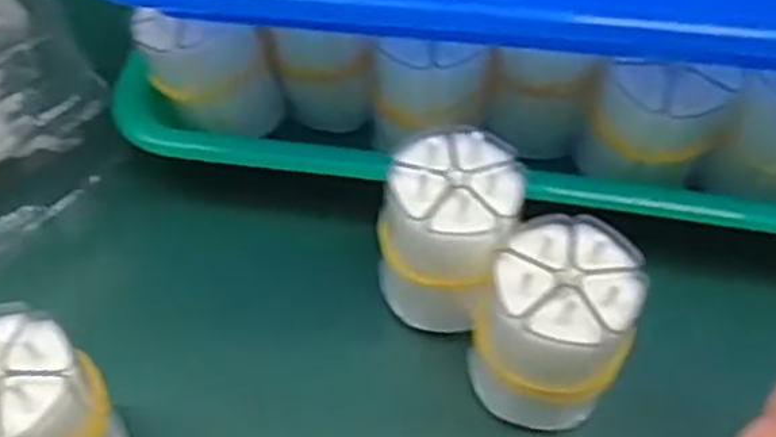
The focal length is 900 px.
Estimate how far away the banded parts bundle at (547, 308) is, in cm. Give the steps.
Endpoints: (558, 213), (558, 431)
Physical span ≈ 6.0 cm
Apparent span = 431 - 213 = 218 px
Depth = focal length × physical span / apparent span = 900 × 6.0 / 218 = 24.8 cm
